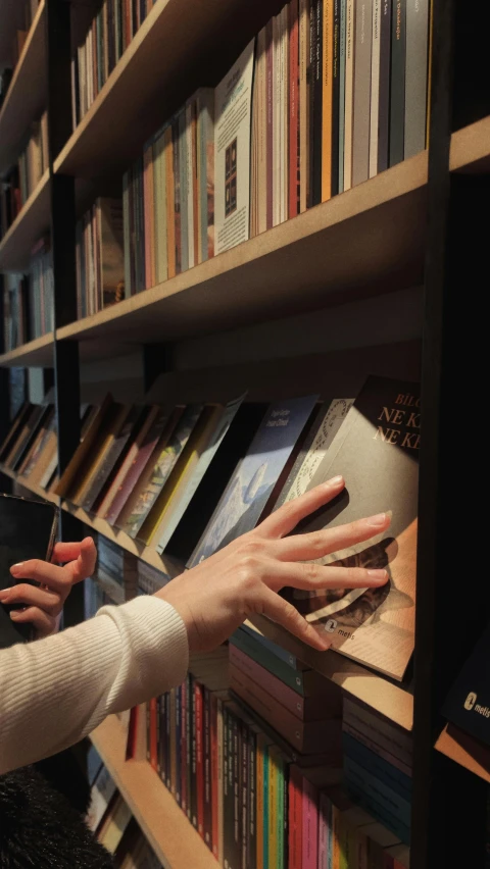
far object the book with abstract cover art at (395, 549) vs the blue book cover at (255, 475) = The blue book cover.
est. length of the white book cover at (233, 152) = 0.191 m.
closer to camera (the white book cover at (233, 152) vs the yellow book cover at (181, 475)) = The white book cover.
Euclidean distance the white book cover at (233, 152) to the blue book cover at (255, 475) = 0.292 m.
